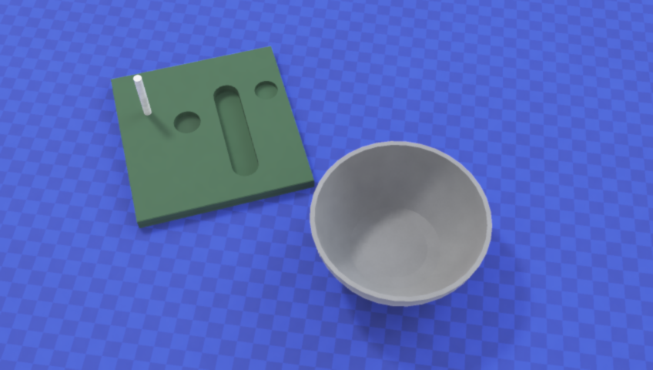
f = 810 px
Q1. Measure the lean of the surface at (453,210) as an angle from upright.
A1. About 34 deg.

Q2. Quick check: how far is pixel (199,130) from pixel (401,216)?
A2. About 0.160 m.

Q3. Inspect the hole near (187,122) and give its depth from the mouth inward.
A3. About 0.005 m.

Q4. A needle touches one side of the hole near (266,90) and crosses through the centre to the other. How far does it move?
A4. About 0.018 m.

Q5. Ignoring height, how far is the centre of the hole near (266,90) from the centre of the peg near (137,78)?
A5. About 0.089 m.

